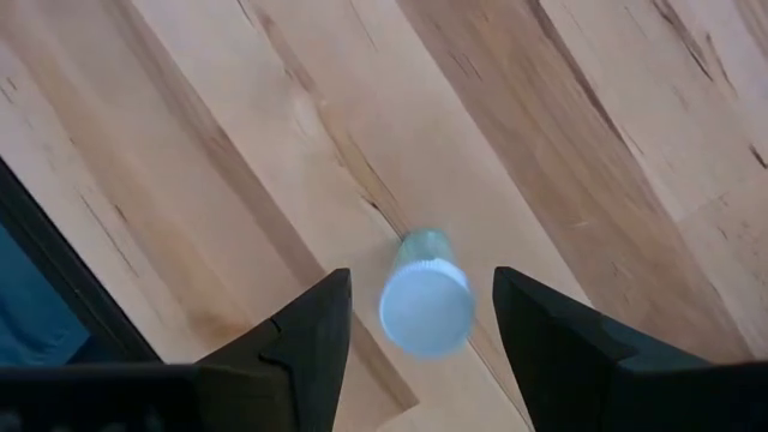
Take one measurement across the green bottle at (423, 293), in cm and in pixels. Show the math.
Physical size ≈ 2.3 cm
Edges: (382, 293), (472, 293)
Apparent size = 472 − 382 = 90 px
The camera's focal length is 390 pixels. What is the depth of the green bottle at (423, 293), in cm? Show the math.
Distance from the camera = focal length × physical size ÷ apparent size = 390 × 2.3 ÷ 90 = 10.0 cm
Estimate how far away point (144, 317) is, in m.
0.185
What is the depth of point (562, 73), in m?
0.148
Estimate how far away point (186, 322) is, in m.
0.184
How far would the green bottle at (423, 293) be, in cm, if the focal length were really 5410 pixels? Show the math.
Distance from the camera = focal length × physical size ÷ apparent size = 5410 × 2.3 ÷ 90 = 138.3 cm
